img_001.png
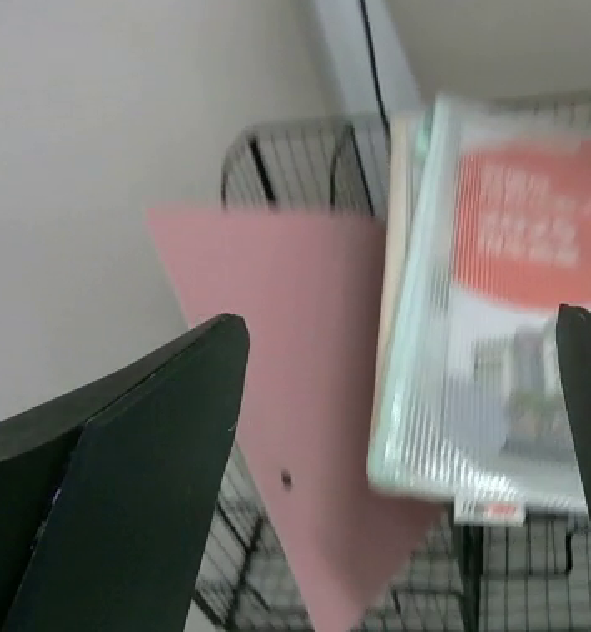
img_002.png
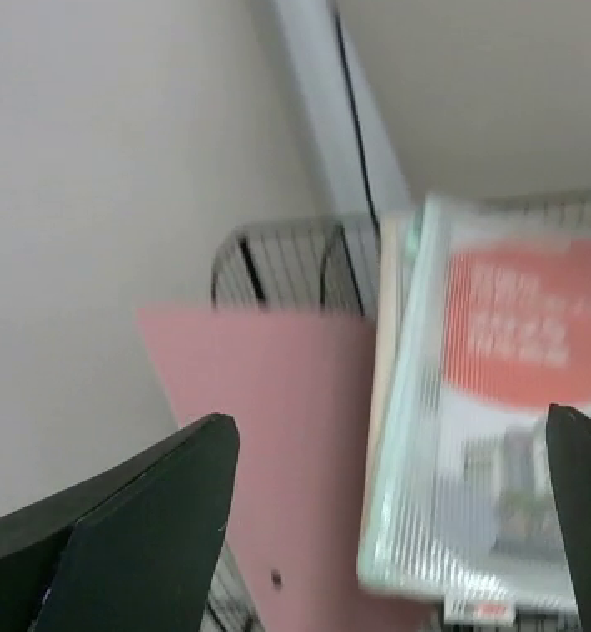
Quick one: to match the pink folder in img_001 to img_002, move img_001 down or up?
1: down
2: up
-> 1: down
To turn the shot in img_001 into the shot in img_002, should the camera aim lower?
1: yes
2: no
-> 2: no
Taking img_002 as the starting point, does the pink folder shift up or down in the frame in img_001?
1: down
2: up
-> 2: up
